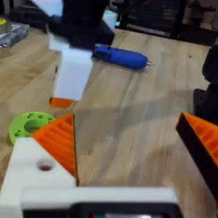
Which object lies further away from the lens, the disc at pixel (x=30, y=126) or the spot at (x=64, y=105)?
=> the disc at pixel (x=30, y=126)
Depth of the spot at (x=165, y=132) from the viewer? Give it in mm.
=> 451 mm
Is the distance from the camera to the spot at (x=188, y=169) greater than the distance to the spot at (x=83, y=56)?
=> yes
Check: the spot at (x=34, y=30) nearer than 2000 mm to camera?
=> yes
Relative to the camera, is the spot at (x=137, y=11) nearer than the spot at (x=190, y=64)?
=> no
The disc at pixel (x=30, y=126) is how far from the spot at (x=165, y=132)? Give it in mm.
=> 259 mm
